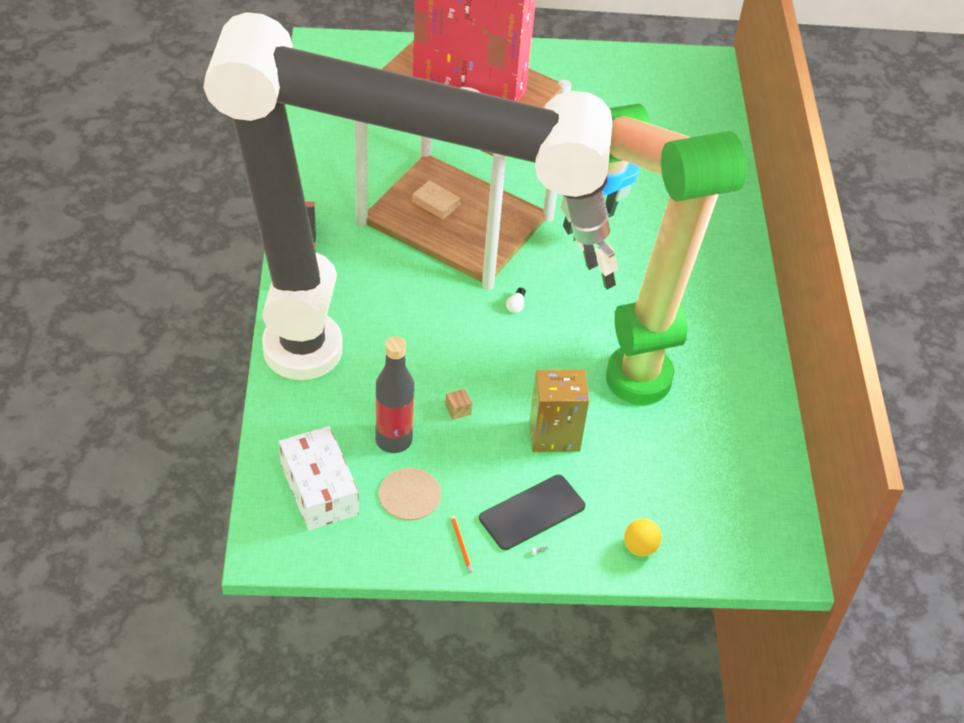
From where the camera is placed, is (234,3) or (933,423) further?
(234,3)

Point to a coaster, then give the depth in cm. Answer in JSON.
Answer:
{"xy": [410, 494], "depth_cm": 231.2}

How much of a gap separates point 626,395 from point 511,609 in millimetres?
802

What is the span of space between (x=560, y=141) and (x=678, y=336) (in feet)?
1.567

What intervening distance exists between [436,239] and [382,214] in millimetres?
114

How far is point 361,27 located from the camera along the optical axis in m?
4.306

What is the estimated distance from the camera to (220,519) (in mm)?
3184

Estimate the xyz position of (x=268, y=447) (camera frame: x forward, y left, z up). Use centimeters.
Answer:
(235.9, 33.8, -13.7)

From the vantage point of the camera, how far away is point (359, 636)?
9.909 ft

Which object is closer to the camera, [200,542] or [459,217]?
[459,217]

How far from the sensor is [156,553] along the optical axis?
312.1 centimetres

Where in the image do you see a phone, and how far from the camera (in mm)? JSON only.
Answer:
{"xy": [532, 512], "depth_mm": 2299}

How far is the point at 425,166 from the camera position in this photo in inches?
109.45

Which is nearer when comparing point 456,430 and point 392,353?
point 392,353

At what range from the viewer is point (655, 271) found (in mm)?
2235

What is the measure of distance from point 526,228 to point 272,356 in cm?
54.5

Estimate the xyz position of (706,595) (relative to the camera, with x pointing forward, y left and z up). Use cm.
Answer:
(222.9, -33.7, -35.1)

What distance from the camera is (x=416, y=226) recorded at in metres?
2.677

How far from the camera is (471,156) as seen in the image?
2831 mm
